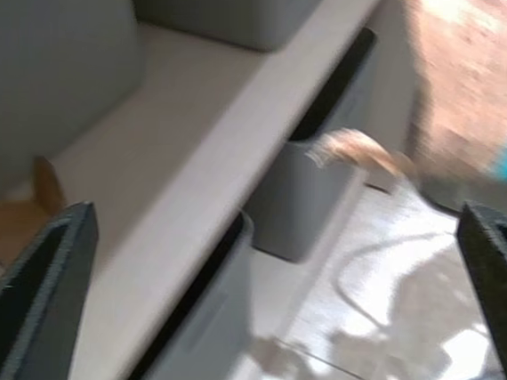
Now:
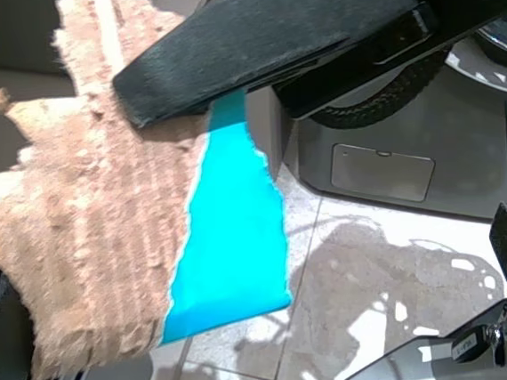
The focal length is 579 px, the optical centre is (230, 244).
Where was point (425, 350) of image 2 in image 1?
out of view
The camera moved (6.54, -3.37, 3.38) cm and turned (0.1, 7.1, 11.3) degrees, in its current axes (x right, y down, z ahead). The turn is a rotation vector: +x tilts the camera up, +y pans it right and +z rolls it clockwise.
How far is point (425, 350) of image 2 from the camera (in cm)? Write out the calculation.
Match in image 1: out of view, so can't triangulate
Estimated depth ≈ 63.4 cm
